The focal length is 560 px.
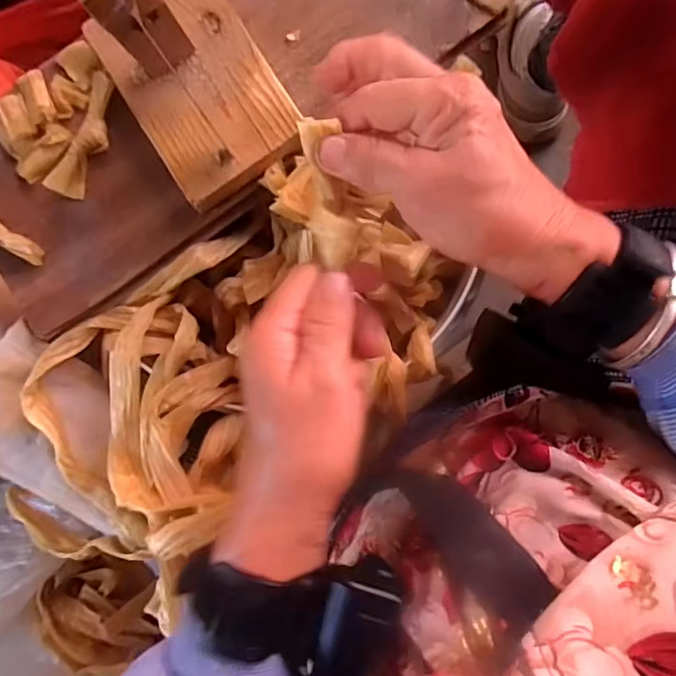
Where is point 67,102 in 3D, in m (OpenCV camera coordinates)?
(-0.183, -0.160, 0.381)

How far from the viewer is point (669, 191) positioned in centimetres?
29.9

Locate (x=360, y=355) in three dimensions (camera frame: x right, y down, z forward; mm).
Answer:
(11, 9, 282)

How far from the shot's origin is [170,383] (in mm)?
389

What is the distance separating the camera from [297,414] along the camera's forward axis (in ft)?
0.78

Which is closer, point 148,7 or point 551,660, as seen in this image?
point 551,660

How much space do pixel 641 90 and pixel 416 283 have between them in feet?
0.61

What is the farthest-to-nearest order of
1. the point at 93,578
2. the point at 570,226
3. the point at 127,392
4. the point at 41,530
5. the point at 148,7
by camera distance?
the point at 93,578, the point at 41,530, the point at 127,392, the point at 148,7, the point at 570,226

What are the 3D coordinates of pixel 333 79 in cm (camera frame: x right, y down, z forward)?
(-0.2, -12.4, 26.6)

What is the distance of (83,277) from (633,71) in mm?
363

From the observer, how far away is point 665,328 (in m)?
0.24

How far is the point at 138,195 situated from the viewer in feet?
1.24

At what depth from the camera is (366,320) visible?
28.2 cm

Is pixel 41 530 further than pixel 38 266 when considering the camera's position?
Yes

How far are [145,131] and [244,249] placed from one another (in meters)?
0.10

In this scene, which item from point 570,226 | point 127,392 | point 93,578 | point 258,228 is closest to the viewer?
point 570,226

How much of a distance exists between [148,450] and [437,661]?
0.22 meters

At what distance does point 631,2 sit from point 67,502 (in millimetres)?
484

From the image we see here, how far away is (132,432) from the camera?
375 millimetres

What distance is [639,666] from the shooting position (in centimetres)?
17.1

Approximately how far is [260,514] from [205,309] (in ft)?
0.68

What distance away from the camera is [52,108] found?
1.258 feet

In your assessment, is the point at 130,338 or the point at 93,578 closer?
the point at 130,338
